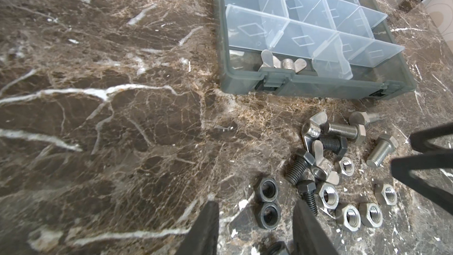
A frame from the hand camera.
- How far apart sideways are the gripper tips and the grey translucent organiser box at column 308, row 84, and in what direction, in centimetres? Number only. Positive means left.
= -6.2
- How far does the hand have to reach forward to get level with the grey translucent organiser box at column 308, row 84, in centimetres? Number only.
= 14.0
